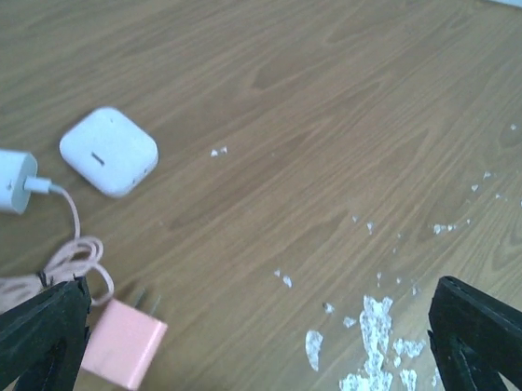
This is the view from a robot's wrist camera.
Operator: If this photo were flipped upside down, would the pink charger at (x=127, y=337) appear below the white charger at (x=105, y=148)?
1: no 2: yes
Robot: 1
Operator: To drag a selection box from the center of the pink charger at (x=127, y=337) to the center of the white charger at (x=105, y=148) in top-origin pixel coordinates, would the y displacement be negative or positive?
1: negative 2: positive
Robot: 1
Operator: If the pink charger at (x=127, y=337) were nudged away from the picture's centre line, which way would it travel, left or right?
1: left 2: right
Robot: 1
